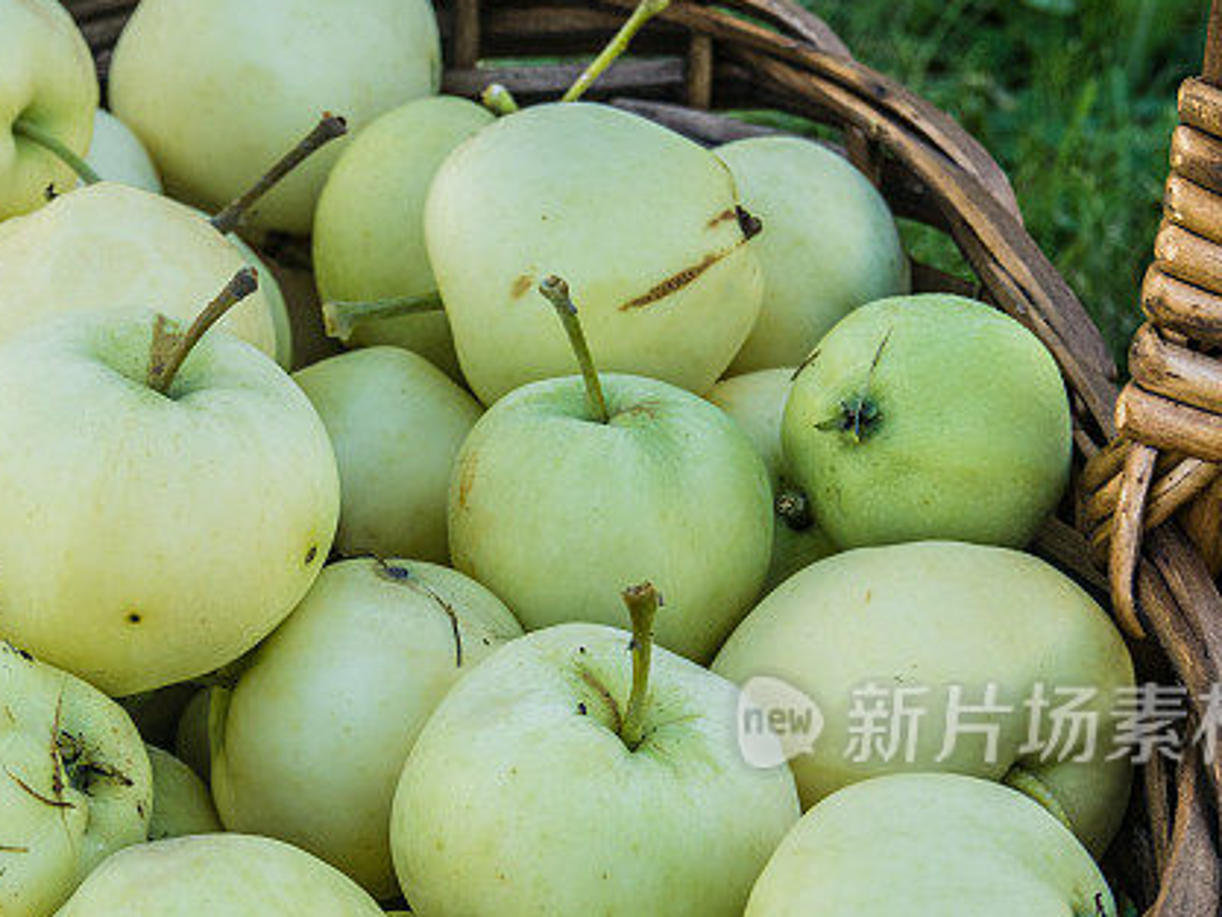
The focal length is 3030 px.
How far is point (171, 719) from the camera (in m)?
0.566
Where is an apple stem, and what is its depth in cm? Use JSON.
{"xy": [640, 657], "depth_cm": 46.2}
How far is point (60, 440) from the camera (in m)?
0.479
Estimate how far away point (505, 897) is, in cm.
46.7
